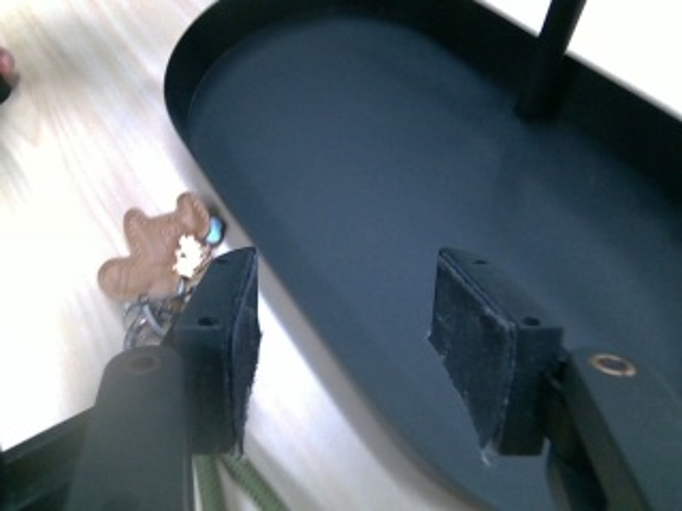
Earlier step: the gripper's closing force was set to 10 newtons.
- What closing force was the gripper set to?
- 10 newtons
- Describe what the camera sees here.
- Two dark gripper fingers reach in from the bottom of the view over a pale wood-grain surface. A large dark tray with rounded ends and a raised rim takes up much of the right side. To its left lies a brown figure-shaped charm with metal rings, and a green cord is visible near the bottom.
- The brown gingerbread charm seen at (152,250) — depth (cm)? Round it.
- 19 centimeters
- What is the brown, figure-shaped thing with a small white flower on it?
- A keychain charm
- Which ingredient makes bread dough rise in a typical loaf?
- Yeast
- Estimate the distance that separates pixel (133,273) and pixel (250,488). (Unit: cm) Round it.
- 10 centimeters
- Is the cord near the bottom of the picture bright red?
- No, the cord near the bottom is green.
